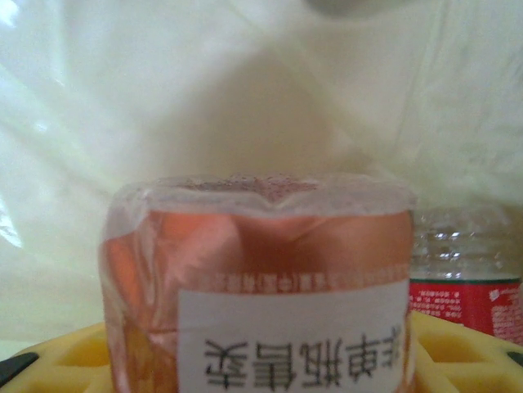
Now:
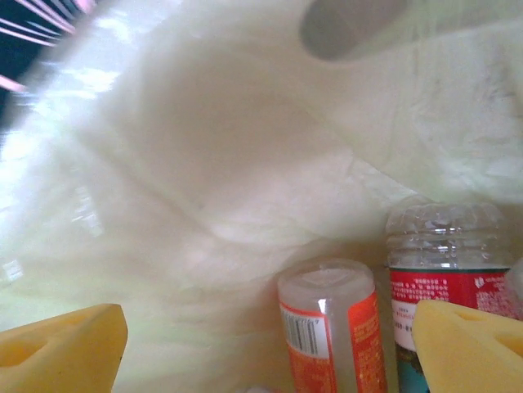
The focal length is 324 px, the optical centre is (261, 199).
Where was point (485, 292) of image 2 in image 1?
[499, 306]
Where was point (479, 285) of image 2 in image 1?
[493, 298]
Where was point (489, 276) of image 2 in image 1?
[504, 287]
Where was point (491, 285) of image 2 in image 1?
[505, 297]
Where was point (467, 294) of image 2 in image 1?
[482, 308]
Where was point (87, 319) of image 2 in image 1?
on the gripper
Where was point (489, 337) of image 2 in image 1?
on the gripper
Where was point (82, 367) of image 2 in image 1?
on the gripper
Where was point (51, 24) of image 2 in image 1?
out of view
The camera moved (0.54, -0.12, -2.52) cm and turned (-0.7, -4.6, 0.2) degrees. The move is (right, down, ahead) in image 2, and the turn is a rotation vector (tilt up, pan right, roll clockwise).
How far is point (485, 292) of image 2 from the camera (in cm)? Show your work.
In image 1: (499, 306)
Lens distortion: small
Without the rotation = (499, 306) rotated by (0.7, 4.6, -0.2) degrees = (541, 308)
Parallax in x = 541 − 485 = 56 px
Pixels from centre = 541 − 261 = 280 px
Depth = (focal length × move right − pixels from centre × move ahead) / parallax = (324 × 0.54 − 280 × (-2.52)) / 56 = (174.96 − (-705.6)) / 56 = 880.56 / 56 = 15.7 cm
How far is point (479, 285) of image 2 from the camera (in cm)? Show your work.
In image 1: (493, 298)
Lens distortion: small
Without the rotation = (493, 298) rotated by (0.7, 4.6, -0.2) degrees = (534, 299)
Parallax in x = 534 − 479 = 55 px
Pixels from centre = 534 − 261 = 273 px
Depth = (focal length × move right − pixels from centre × move ahead) / parallax = (324 × 0.54 − 273 × (-2.52)) / 55 = (174.96 − (-687.96)) / 55 = 862.92 / 55 = 15.7 cm
